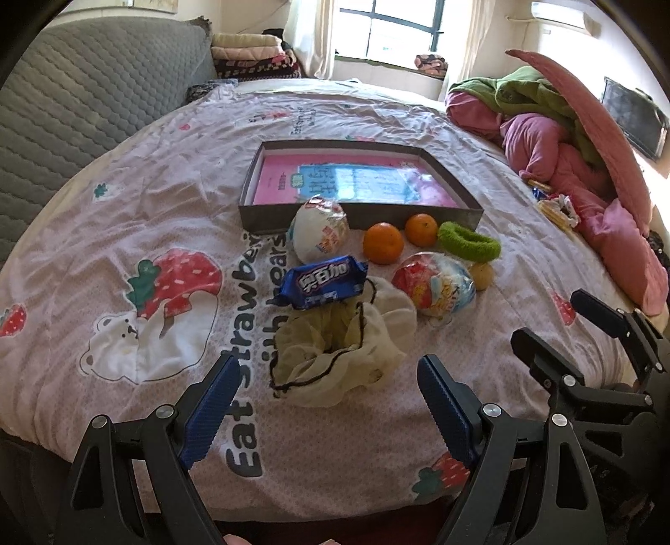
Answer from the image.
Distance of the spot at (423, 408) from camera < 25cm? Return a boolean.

True

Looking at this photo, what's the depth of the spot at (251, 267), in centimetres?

22.5cm.

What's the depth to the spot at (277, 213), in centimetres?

25.9cm.

